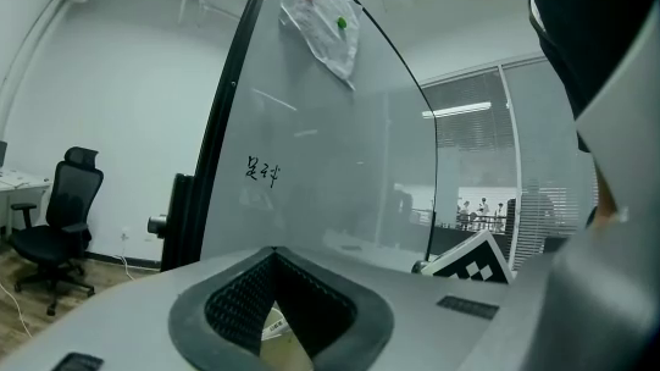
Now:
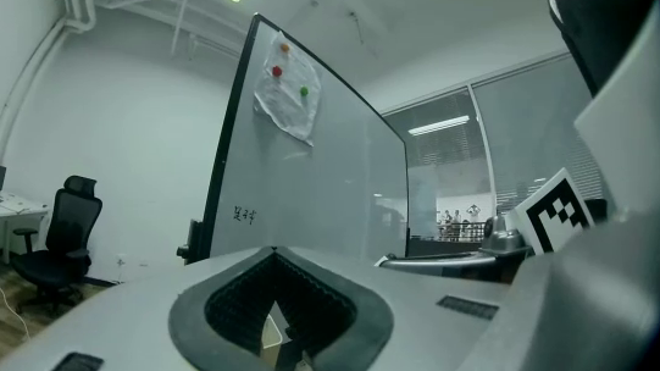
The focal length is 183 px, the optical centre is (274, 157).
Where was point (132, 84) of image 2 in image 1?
[137, 52]
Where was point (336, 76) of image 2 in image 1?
[373, 21]
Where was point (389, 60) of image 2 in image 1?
[414, 33]
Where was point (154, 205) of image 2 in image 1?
[159, 178]
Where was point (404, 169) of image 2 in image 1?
[433, 146]
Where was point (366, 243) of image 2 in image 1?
[400, 225]
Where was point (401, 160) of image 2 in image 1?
[431, 136]
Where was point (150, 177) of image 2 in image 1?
[155, 148]
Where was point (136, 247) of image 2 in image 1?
[139, 221]
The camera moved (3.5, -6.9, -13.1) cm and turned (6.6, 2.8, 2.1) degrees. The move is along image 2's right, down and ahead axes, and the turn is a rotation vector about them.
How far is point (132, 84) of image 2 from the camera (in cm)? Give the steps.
In image 1: (137, 52)
Lens distortion: too large to triangulate
Depth ≈ 178.1 cm
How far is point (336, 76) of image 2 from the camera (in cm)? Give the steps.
In image 1: (373, 21)
Lens distortion: too large to triangulate
Depth ≈ 65.3 cm
